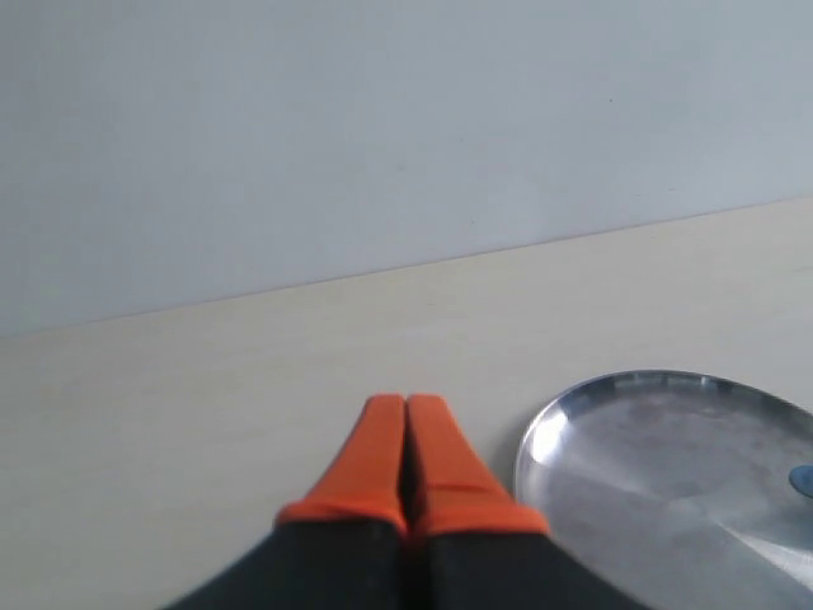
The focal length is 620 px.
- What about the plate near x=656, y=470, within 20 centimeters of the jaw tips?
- no
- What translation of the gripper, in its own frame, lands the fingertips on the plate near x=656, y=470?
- right: 18.3 centimeters, then down: 22.4 centimeters, then forward: 28.3 centimeters
